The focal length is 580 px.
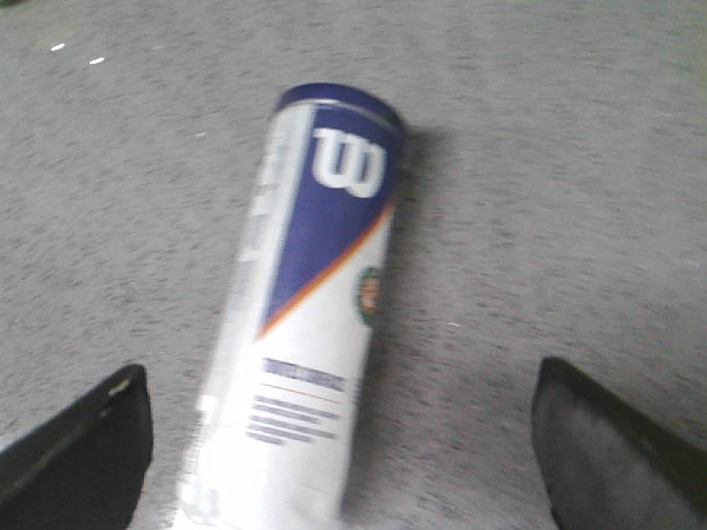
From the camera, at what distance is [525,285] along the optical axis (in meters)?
0.315

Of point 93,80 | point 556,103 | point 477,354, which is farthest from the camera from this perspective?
point 93,80

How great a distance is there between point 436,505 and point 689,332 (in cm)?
14.9

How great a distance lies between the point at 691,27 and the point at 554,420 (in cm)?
33.1

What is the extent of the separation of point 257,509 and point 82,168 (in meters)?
0.288

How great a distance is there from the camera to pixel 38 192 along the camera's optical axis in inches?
16.56

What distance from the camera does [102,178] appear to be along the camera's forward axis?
1.343 feet

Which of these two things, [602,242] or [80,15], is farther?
[80,15]

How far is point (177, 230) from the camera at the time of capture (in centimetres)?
37.7

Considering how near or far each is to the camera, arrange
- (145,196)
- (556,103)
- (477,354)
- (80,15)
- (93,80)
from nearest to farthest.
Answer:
(477,354) → (556,103) → (145,196) → (93,80) → (80,15)

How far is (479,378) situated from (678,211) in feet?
0.444

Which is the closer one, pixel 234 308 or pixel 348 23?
pixel 234 308

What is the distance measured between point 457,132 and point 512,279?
3.92 inches

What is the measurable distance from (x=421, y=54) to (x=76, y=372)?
0.300 m

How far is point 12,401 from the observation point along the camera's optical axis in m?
0.365

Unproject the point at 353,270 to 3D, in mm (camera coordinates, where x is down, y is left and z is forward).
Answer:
(3, 0, 281)

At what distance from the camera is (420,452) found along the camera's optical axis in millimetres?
299

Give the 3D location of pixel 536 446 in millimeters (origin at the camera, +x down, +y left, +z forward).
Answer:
(36, -36, 118)

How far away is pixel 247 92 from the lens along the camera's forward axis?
1.335 ft

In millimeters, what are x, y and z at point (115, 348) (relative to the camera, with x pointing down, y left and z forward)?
(52, 147, 360)

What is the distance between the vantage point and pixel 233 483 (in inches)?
9.87

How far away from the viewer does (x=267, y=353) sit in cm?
26.4

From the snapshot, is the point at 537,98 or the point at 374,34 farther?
the point at 374,34
